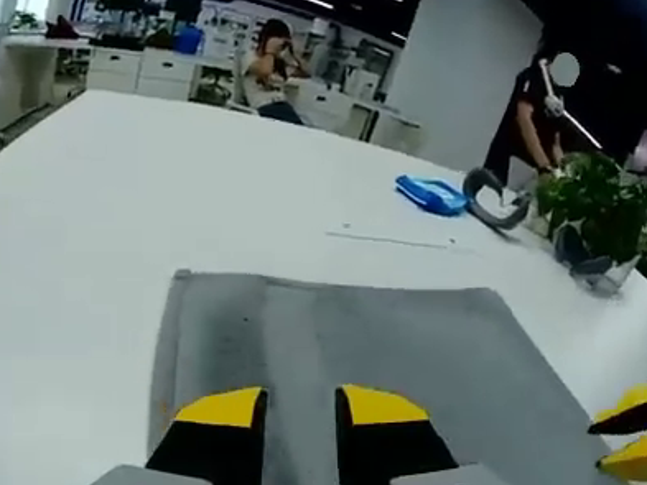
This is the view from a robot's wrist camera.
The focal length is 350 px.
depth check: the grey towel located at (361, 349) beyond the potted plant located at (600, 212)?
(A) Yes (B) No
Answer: (B)
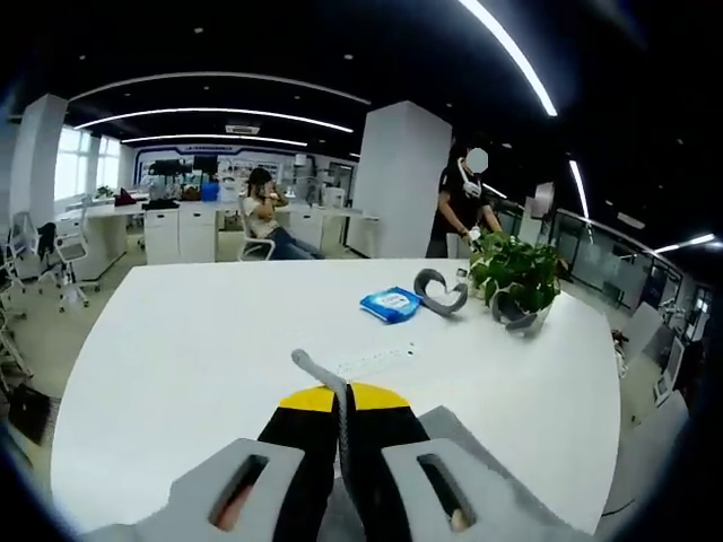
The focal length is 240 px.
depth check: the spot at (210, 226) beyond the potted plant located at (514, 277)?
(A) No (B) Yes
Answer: (B)
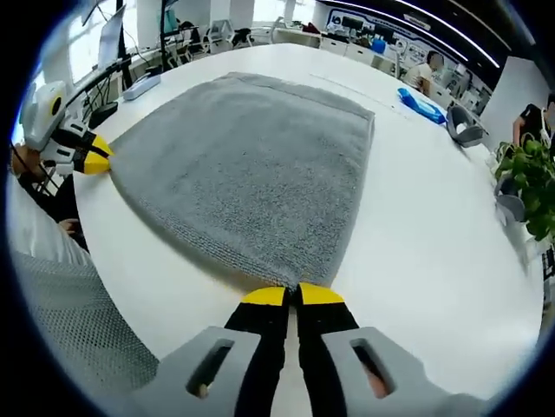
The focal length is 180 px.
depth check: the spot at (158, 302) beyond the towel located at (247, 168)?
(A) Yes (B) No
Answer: (B)
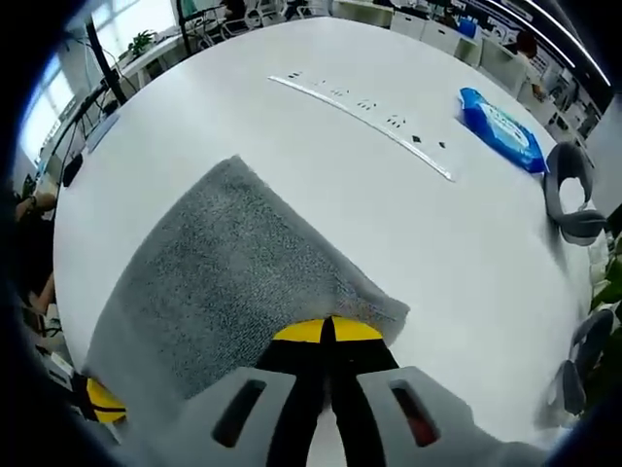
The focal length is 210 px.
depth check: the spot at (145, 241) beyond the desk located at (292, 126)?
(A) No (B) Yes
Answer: (A)
